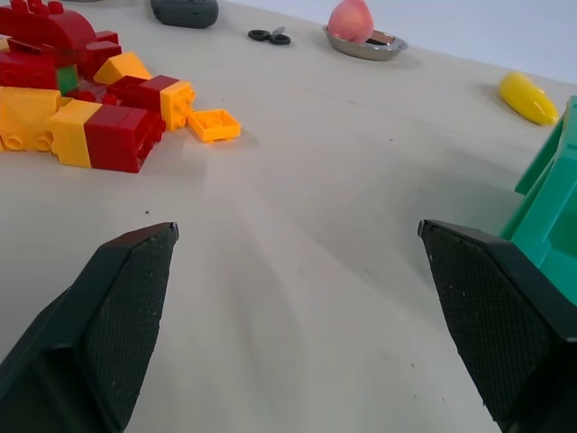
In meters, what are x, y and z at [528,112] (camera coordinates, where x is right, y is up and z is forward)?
(0.322, 0.136, 0.462)

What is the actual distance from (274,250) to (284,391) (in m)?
0.081

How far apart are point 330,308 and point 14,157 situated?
22.8cm

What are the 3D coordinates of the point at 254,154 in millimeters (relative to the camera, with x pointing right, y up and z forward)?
(-23, 50, 288)

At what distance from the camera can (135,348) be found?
7.4cm

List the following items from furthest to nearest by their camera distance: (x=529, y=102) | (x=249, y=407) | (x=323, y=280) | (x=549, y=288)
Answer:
(x=529, y=102) > (x=323, y=280) > (x=249, y=407) > (x=549, y=288)

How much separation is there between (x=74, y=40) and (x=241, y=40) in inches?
13.59

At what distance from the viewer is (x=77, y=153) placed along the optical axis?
227mm

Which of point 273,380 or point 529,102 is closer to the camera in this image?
point 273,380

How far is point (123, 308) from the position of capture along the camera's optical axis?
0.068 metres

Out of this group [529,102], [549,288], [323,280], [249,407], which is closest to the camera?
[549,288]

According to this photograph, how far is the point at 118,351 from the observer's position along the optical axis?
0.066 metres

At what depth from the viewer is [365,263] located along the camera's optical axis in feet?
0.683

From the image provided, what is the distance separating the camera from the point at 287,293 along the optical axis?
0.184 metres

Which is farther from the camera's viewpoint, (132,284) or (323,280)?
(323,280)

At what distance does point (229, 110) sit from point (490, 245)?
30.2cm

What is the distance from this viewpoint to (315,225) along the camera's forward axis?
23.0cm

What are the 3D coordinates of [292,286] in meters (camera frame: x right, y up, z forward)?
(0.005, -0.037, 0.188)

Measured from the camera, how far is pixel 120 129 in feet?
0.707

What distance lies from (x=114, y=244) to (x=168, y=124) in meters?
0.217

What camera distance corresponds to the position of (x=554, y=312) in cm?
6.0

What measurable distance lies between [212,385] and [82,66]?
29.0cm

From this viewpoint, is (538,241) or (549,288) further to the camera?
(538,241)
